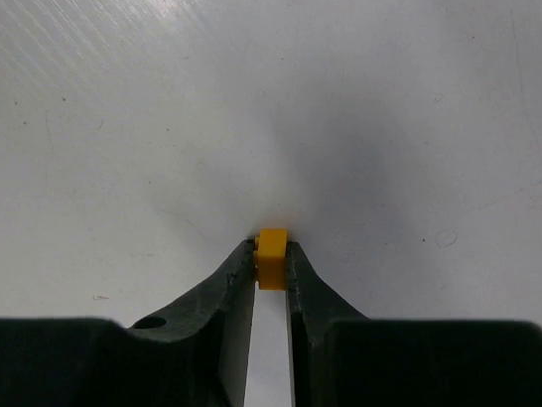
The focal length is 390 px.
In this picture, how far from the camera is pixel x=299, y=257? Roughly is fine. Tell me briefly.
The depth of pixel x=299, y=257 is 124 mm.
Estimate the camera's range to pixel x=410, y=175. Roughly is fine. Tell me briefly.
Along the camera's viewing axis, pixel x=410, y=175 is 130 mm out.
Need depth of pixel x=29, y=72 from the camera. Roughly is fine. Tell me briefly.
From the viewpoint of this photo, pixel x=29, y=72 is 121 mm away.
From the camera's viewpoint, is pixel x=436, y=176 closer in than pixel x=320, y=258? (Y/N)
Y
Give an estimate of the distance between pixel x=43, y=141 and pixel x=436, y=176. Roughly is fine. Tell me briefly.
The straight-line distance between pixel x=43, y=141 and pixel x=436, y=176 is 133 mm.
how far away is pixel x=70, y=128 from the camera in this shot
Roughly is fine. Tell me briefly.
The camera sees pixel x=70, y=128 at a depth of 130 mm.
